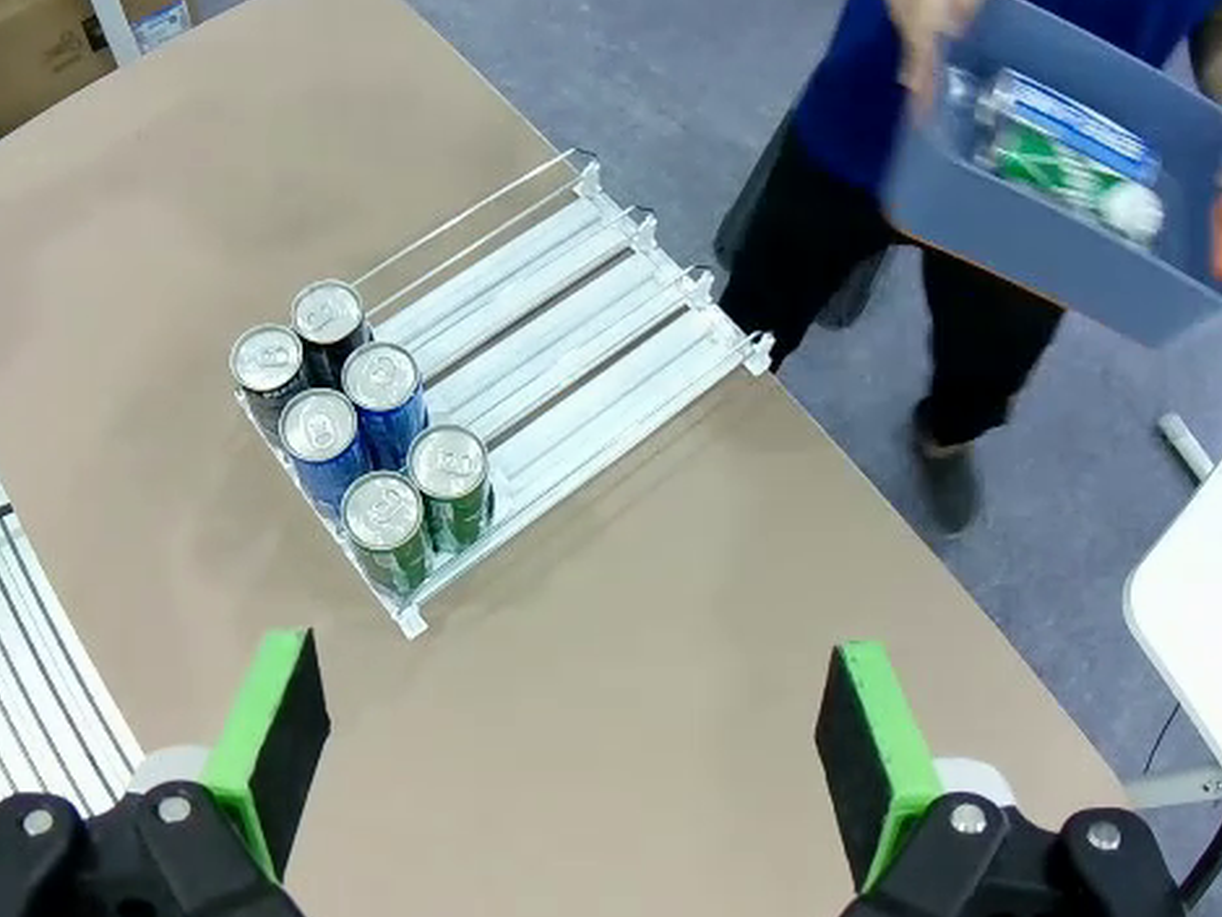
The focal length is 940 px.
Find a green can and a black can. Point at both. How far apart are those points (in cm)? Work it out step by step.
Green can: at (449, 459), depth ≈ 59.5 cm
Black can: at (329, 321), depth ≈ 64.8 cm
Offset in the image plane ≈ 13.1 cm
Depth offset = 64.8 − 59.5 = 5.3 cm
Distance = √(offset in the image plane² + depth offset²) = √(13.1² + 5.3²) = 14.1 cm
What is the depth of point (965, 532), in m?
1.711
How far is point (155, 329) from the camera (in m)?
0.779
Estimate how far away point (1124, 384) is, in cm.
187.2
